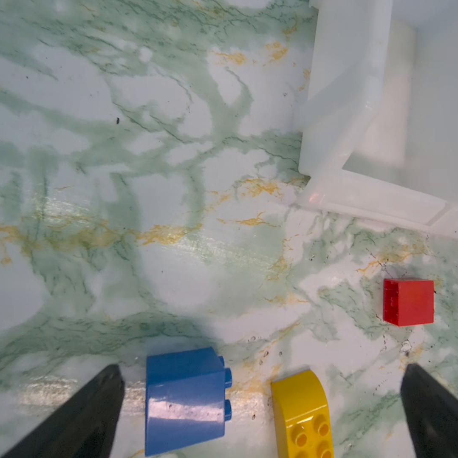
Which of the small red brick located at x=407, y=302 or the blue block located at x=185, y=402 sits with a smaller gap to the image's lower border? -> the blue block
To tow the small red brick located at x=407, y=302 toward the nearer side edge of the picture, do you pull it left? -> no
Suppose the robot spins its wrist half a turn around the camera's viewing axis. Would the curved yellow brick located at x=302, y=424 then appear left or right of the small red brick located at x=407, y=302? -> right
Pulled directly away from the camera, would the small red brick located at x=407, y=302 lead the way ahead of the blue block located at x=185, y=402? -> yes
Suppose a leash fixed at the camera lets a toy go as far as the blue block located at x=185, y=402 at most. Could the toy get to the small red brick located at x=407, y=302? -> no
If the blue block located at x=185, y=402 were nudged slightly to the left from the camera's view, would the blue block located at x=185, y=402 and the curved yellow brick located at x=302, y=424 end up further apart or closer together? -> further apart
